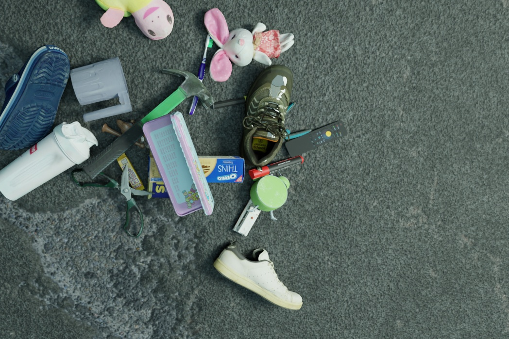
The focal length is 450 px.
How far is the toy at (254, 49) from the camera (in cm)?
97.3
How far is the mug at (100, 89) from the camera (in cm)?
94.4
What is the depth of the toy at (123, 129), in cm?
99.6
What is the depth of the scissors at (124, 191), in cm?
102.1
